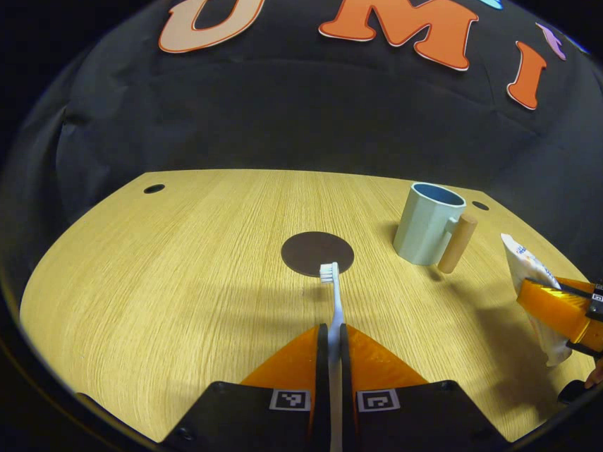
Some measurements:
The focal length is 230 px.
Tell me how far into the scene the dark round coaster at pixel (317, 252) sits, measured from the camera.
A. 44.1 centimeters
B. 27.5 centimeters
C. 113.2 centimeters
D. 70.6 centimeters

B

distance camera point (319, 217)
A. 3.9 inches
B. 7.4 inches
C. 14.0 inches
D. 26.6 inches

C

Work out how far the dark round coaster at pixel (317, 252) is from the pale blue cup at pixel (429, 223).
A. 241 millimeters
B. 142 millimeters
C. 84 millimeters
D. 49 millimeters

B

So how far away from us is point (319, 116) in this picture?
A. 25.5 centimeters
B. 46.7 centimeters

B

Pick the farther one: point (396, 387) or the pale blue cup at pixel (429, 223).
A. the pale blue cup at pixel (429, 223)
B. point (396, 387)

A

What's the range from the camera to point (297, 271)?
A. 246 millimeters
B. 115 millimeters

A

